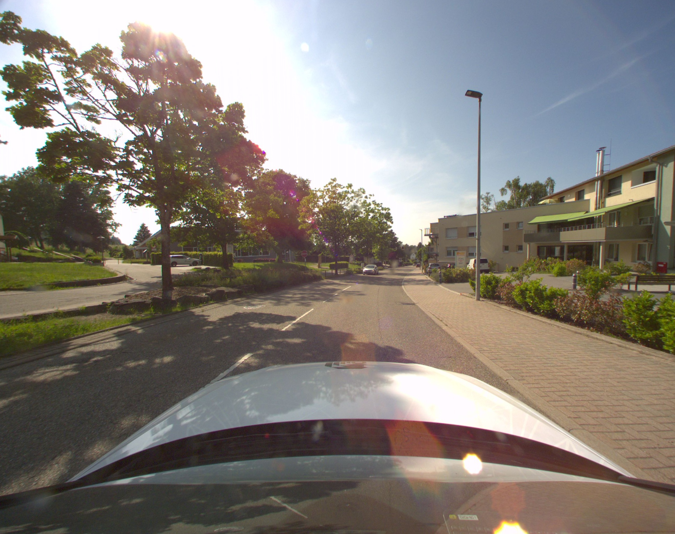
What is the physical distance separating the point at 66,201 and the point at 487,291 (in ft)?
345

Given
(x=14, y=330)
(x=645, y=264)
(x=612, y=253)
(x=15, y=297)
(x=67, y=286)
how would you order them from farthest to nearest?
1. (x=612, y=253)
2. (x=645, y=264)
3. (x=67, y=286)
4. (x=15, y=297)
5. (x=14, y=330)

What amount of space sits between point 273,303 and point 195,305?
9.03ft

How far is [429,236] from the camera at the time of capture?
44.8m

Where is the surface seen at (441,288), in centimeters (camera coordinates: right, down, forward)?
(614, 142, 1562)

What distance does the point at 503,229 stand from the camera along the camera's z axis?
33360 millimetres

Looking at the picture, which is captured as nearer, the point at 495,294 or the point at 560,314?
the point at 560,314

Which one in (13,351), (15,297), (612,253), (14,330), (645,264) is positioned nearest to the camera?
(13,351)

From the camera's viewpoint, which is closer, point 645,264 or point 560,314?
point 560,314

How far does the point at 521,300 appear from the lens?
24.7 ft

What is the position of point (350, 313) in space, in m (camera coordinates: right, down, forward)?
(0.26, 1.51, 8.11)

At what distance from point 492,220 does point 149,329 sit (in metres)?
38.6

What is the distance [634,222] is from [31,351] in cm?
3430

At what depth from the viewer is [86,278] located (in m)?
16.2

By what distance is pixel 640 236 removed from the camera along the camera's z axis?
747 inches

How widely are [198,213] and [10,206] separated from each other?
8908 cm

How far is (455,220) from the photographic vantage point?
38.8 metres

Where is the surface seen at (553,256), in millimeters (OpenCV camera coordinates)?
(25100, -999, 29961)

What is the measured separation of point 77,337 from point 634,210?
34.0 metres

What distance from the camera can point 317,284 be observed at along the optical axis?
19.1 meters

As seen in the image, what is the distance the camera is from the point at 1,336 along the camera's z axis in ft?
15.3

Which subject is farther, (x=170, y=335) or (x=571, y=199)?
(x=571, y=199)

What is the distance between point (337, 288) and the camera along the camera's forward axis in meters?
16.3
